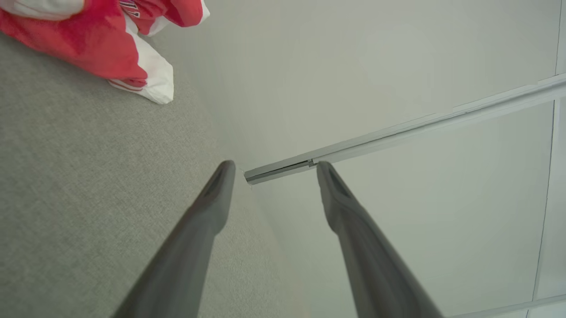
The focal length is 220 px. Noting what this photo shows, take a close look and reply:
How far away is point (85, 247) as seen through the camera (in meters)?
0.145

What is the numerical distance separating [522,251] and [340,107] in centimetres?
100.8

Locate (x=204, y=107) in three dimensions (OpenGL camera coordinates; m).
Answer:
(-0.145, 0.086, -0.396)

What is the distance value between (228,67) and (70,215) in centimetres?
57.4

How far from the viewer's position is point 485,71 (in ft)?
1.981

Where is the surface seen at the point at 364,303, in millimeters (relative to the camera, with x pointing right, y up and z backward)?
(22, -41, -58)

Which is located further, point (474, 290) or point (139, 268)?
point (474, 290)

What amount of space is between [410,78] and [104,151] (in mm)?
722

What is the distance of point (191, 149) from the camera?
29.6 centimetres

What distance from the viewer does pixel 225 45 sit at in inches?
23.94

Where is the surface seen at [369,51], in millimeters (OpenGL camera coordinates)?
(243, 287, -600)

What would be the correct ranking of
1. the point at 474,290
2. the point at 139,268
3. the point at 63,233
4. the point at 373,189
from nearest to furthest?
1. the point at 63,233
2. the point at 139,268
3. the point at 373,189
4. the point at 474,290

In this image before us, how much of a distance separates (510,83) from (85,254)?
0.983 metres

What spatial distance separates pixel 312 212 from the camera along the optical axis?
84.8 cm

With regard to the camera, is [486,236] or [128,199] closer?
[128,199]

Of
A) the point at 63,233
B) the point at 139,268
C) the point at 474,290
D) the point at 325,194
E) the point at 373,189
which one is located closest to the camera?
the point at 325,194

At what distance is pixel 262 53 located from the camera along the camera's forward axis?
613mm

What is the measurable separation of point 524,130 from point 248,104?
88.0 centimetres

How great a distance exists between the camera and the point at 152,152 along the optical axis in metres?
0.227

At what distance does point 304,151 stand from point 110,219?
0.613 meters

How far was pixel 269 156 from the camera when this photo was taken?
753 mm

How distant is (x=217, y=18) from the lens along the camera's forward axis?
1.901 ft

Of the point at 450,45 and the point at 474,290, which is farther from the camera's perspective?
the point at 474,290
